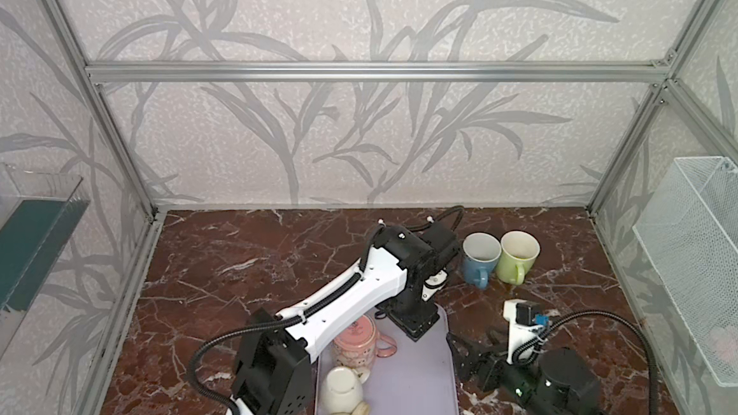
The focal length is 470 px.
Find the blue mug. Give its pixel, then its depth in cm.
(482, 249), 102.7 cm
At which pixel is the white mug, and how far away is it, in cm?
(342, 392), 81.8 cm
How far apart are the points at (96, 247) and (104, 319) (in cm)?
17.0
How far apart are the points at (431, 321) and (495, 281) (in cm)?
36.8
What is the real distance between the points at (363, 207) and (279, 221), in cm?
22.9
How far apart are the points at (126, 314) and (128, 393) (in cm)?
21.0
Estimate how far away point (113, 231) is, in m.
1.117
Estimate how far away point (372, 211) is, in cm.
124.8
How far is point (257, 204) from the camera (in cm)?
128.4
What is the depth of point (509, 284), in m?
1.077
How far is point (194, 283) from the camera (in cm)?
108.8
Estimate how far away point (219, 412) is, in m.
0.895
